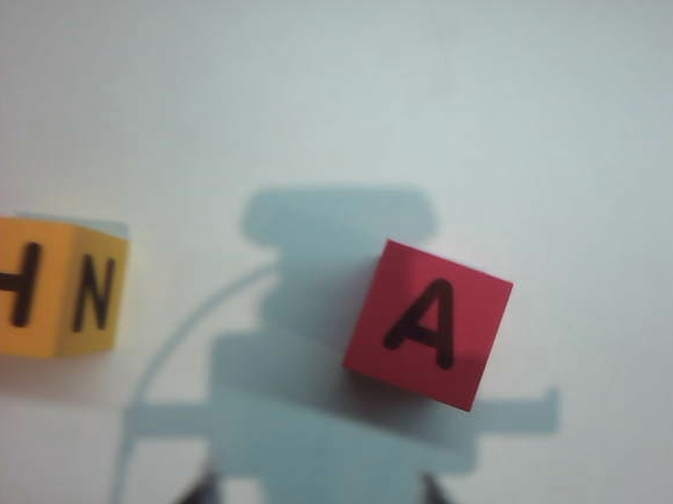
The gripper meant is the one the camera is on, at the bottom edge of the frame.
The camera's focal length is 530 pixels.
Query: Under 69 millimetres from my fingertips to the yellow block at (56, 273)?
Result: No.
